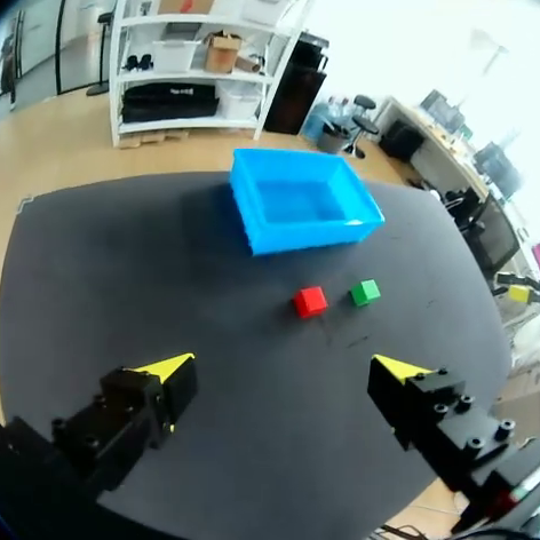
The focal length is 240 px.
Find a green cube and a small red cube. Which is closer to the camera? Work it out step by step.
Green cube: pixel (366, 291), depth ≈ 34.5 cm
Small red cube: pixel (310, 302), depth ≈ 30.5 cm
Comparison: 30.5 < 34.5
Answer: small red cube
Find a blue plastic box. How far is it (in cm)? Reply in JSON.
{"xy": [300, 199], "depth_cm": 43.0}
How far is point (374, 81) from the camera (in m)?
1.750
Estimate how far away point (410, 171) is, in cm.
256.6
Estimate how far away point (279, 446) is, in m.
0.229
